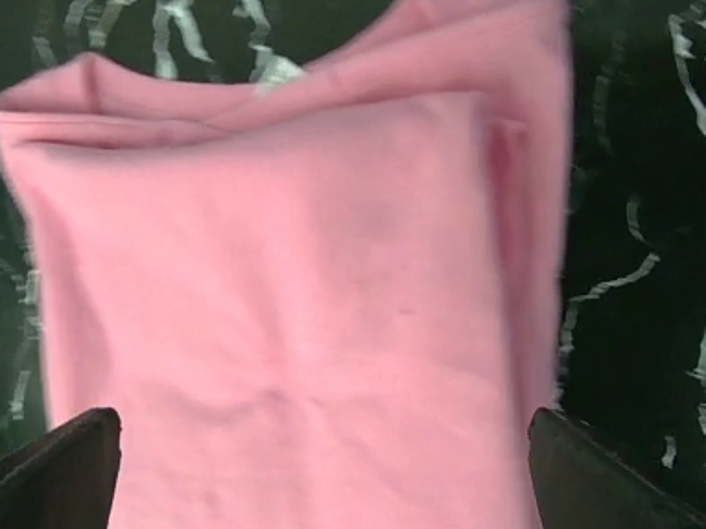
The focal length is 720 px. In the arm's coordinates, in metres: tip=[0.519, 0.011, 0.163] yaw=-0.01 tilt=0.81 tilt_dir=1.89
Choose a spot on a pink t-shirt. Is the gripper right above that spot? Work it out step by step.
Pink t-shirt: pixel (299, 275)
Spot straight below the gripper: (432, 347)
Gap right in the image ≈ -0.050 m
Gap up in the image ≈ 0.026 m
Image right, in the arm's axes = (cos(yaw), sin(yaw)) = (cos(-0.01), sin(-0.01)) = (1.000, -0.010)
Image up, in the arm's axes = (-sin(yaw), cos(yaw)) = (0.010, 1.000)
Move = gap right × image right + gap up × image up = -0.050 × (1.000, -0.010) + 0.026 × (0.010, 1.000) = (-0.050, 0.026) m
Target = tip + move = (0.519, 0.011) + (-0.050, 0.026) = (0.469, 0.037) m
Distance to move = √((-0.050)² + 0.026²) = 0.056 m
Lined up (within 0.02 m)? 0.056 ≥ 0.02, so no
